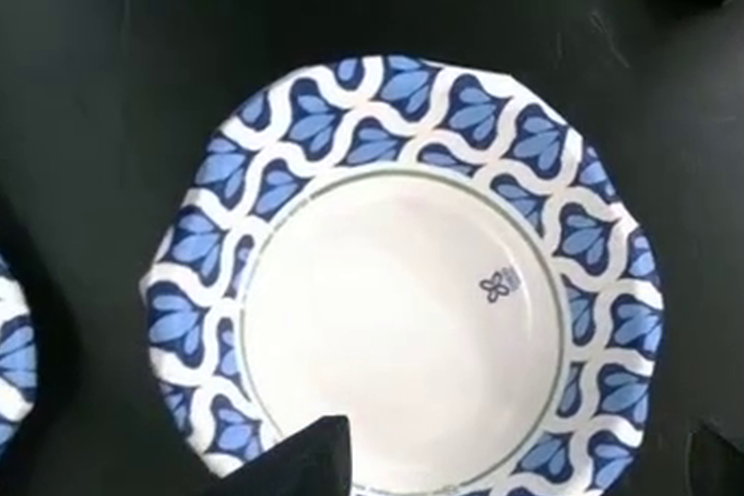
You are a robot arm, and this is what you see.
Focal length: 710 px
Question: Sideways adjustment for the white blue-rimmed bowl at (399,283)?
Answer: 4.1 cm left.

Question: How much distance separates the camera from the white blue-rimmed bowl at (399,283)?
Answer: Approx. 29.0 cm.

